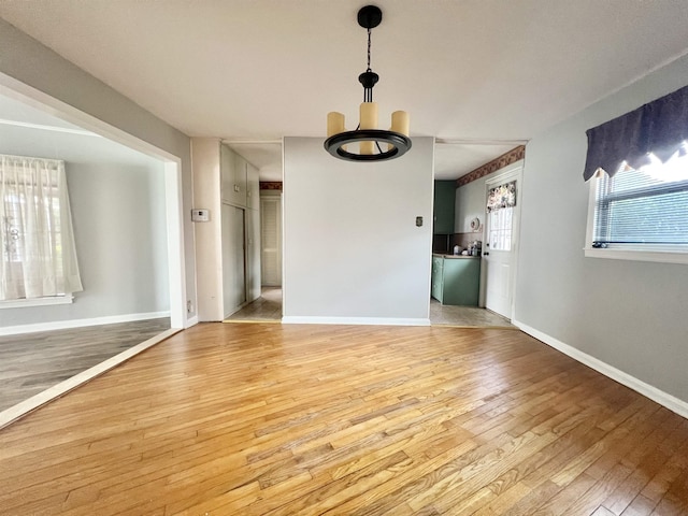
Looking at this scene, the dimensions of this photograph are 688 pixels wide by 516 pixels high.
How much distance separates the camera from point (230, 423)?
1.67 m

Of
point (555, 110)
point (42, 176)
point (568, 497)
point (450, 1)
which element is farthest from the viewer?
point (42, 176)

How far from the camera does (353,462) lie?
4.47 ft

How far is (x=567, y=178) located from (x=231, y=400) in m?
3.87

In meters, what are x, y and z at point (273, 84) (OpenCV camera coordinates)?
(-0.62, -1.53, 2.30)

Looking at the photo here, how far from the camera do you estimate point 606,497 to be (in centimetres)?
120

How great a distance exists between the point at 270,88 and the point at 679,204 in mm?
3367

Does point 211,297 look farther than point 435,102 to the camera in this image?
Yes

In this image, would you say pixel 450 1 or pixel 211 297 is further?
pixel 211 297

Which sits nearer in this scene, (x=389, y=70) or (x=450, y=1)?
(x=450, y=1)

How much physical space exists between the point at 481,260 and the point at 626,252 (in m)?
2.46

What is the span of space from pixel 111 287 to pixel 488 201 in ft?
19.9

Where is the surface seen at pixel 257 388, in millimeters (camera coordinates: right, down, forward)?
(-686, 1035, 2064)

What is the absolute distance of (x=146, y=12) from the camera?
5.15 ft

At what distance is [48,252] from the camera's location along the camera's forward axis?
3250 mm

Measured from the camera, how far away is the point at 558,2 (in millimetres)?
1465

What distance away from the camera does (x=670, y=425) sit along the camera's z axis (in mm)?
1695

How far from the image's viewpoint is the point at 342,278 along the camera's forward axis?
364 centimetres

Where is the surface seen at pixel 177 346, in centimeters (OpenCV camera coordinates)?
(-183, 98, 286)

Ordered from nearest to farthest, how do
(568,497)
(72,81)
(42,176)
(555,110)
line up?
(568,497), (72,81), (555,110), (42,176)

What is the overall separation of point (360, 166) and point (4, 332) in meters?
4.77

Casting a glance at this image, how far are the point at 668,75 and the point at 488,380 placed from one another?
268 centimetres

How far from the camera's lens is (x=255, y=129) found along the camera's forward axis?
329 centimetres
